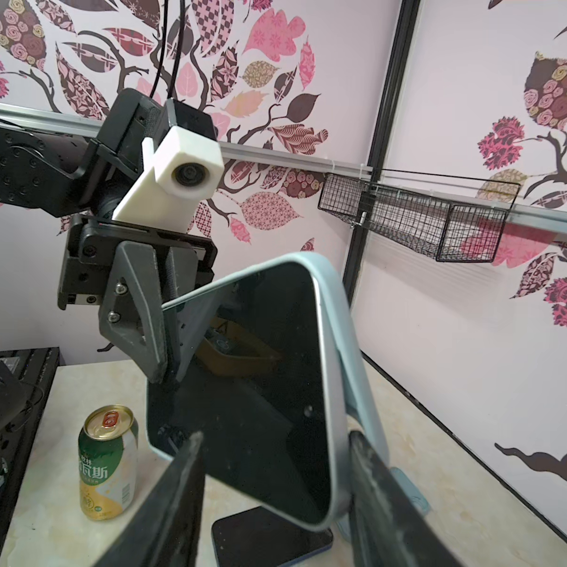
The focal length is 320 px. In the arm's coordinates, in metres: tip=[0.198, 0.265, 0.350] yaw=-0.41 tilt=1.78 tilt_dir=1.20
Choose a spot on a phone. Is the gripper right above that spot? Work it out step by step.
Phone: pixel (255, 540)
Where the gripper would land: (269, 450)
Gap right in the picture ≈ 0.042 m (measured in the arm's xy plane; from this camera angle, the point appears left of the landing spot)
Gap up in the picture ≈ 0.221 m (measured in the arm's xy plane; from this camera angle, the point appears below the landing spot)
Picture right, in the arm's axes = (cos(yaw), sin(yaw)) = (cos(-0.41), sin(-0.41)) = (0.917, -0.399)
Picture up, in the arm's axes = (-sin(yaw), cos(yaw)) = (0.399, 0.917)
Move = gap right * picture right + gap up * picture up = 0.042 * (0.917, -0.399) + 0.221 * (0.399, 0.917) = (0.127, 0.186) m
New position = tip + move = (0.198, 0.265) + (0.127, 0.186) = (0.325, 0.451) m
Length of the move = sqrt(0.127^2 + 0.186^2) = 0.225 m
Lined up (within 0.02 m)? 0.225 >= 0.02, so no
